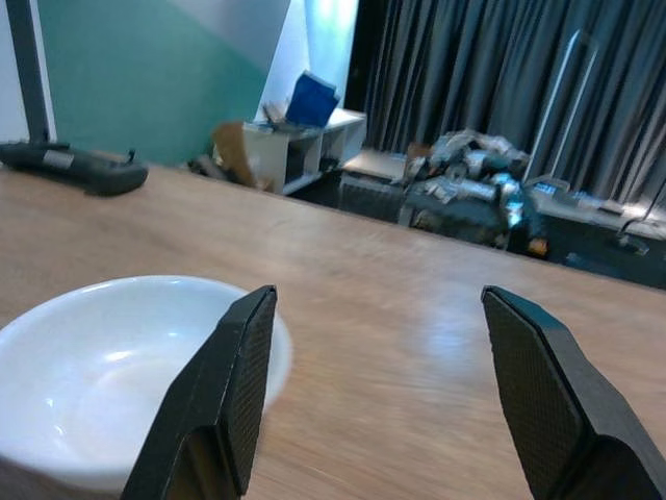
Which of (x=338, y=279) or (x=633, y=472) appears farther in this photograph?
(x=338, y=279)

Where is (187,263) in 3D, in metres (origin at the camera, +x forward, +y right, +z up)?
(0.431, -0.150, -0.019)

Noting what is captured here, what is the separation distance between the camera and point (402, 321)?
0.385 m

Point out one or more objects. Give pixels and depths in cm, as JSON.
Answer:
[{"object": "bowl", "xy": [113, 366], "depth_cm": 27.4}]

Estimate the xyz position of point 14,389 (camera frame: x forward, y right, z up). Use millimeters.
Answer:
(216, -165, -75)

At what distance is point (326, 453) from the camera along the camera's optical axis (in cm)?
24.2

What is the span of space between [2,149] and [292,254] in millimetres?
476

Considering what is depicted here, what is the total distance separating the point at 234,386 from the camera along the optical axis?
0.233ft

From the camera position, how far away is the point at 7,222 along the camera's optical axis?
461mm

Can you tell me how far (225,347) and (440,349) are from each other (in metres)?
0.302

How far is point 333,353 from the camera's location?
1.077ft

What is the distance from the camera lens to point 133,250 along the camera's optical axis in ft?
1.442

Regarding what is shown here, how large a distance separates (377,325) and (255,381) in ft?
0.977

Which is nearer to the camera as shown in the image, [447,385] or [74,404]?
[74,404]

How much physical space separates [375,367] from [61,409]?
203 millimetres

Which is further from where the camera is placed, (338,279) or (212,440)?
(338,279)

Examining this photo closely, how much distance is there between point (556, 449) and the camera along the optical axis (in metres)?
0.072

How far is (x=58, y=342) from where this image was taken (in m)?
0.260
